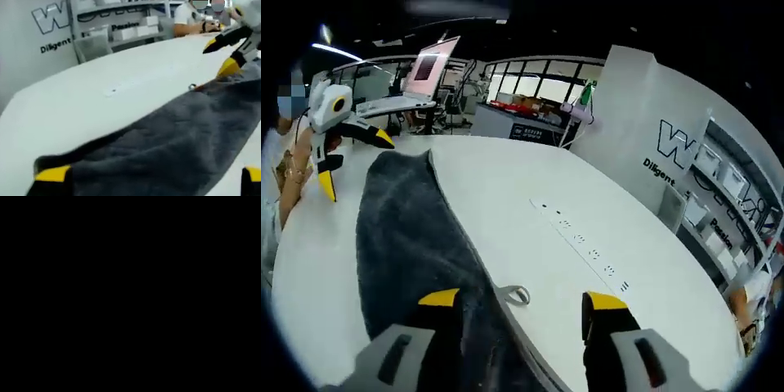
The towel seen at (174, 144) is how far from the camera?
1) 33 centimeters 2) 19 centimeters
2) 19 centimeters
How much distance separates the camera from the white desk seen at (94, 99)?
1) 69 centimeters 2) 25 centimeters 3) 15 centimeters 4) 41 centimeters
4) 41 centimeters
Let me check the distance from the white desk seen at (94, 99) to pixel (141, 84).
1) 8 centimeters 2) 14 centimeters 3) 23 centimeters
2) 14 centimeters
closer one? pixel (185, 181) / pixel (169, 129)
1) pixel (185, 181) 2) pixel (169, 129)
1) pixel (185, 181)
From where the camera is, is pixel (37, 86) the more distant one compared to pixel (50, 91)?
1) No 2) Yes
2) Yes
Distance of pixel (144, 65) from the lens?
1) 59 centimeters 2) 238 centimeters 3) 118 centimeters 4) 477 centimeters
1) 59 centimeters
